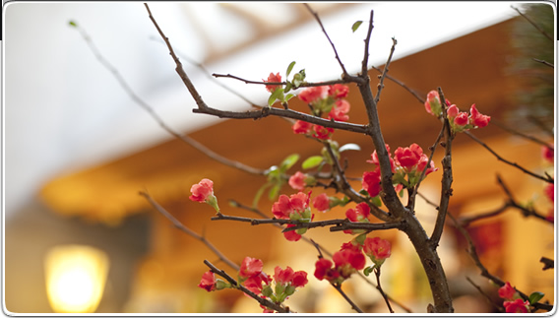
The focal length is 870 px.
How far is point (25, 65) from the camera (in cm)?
409.7
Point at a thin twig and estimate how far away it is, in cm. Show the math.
Position in the image: (156, 116)
Endpoints: (76, 26), (263, 173)
Apparent size = √((263 − 76)² + (173 − 26)²) = 238 px
True size ≈ 30.1 cm
Distance from the camera = focal length × true size / apparent size = 870 × 30.1 / 238 = 110.0 cm
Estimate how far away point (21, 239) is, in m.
4.014
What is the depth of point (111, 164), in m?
3.407
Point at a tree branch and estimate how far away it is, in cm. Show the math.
Position in the image: (445, 178)
Endpoints: (435, 247), (441, 90)
Apparent size = √((441 − 435)² + (247 − 90)²) = 157 px
True size ≈ 13.8 cm
Distance from the camera = focal length × true size / apparent size = 870 × 13.8 / 157 = 76.5 cm
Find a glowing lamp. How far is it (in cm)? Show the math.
Position in the image: (75, 278)
Endpoints: (71, 312), (80, 245)
Apparent size = √((80 − 71)² + (312 − 245)²) = 68 px
True size ≈ 30.8 cm
Distance from the camera = focal length × true size / apparent size = 870 × 30.8 / 68 = 394.1 cm
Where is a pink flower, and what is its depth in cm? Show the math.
Position in the image: (290, 205)
Endpoints: (272, 212), (309, 198)
Apparent size = √((309 − 272)² + (212 − 198)²) = 40 px
True size ≈ 3.6 cm
Distance from the camera = focal length × true size / apparent size = 870 × 3.6 / 40 = 78.3 cm
